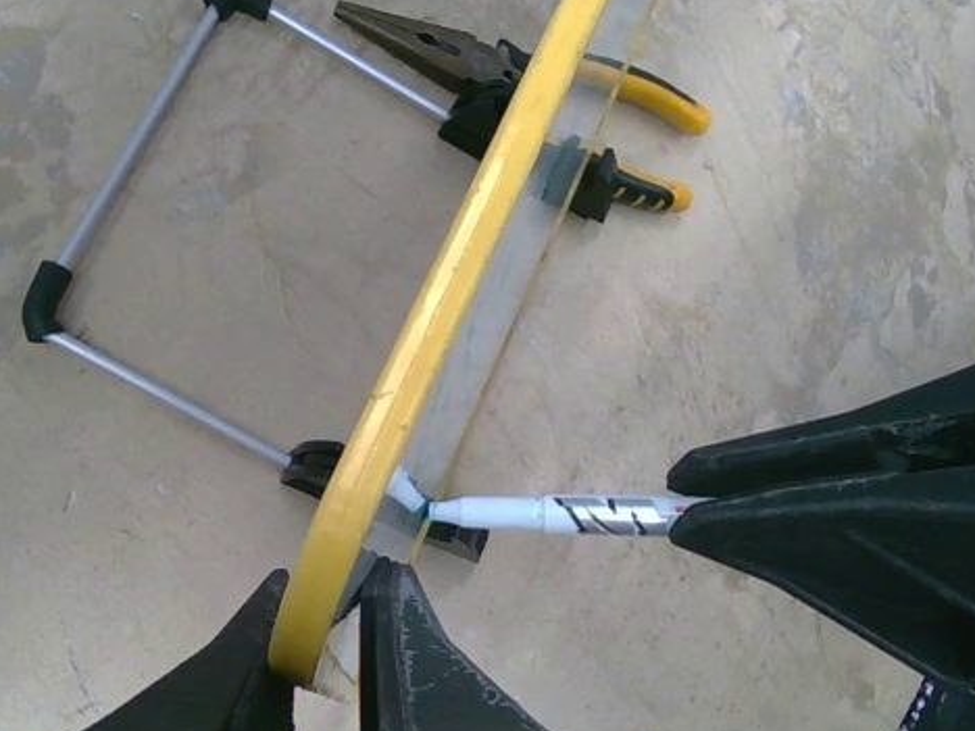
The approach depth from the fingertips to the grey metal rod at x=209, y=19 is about 10 inches.
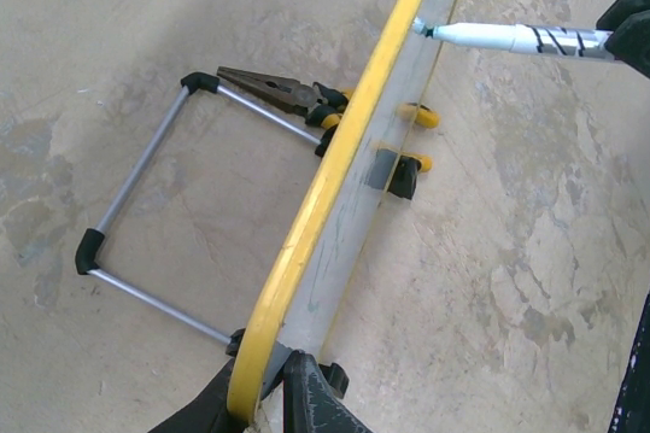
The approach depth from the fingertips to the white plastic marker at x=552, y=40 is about 4 inches.
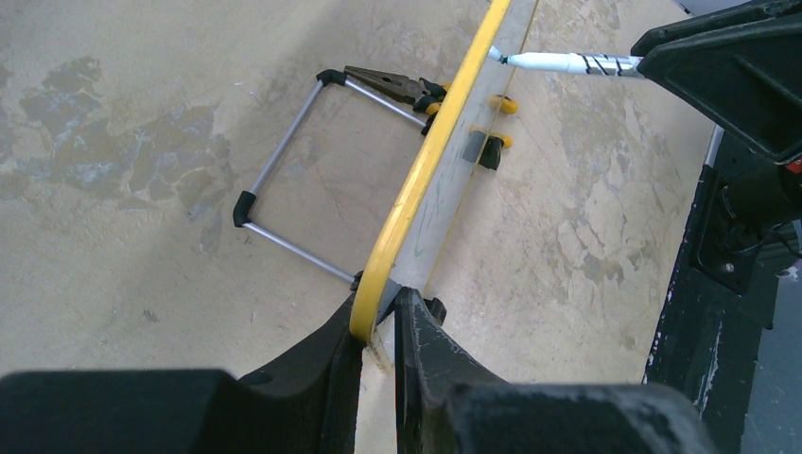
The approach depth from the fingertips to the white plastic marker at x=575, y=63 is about 4 inches.
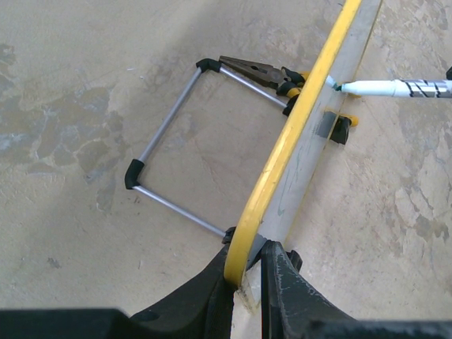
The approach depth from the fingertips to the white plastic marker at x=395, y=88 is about 3 inches.
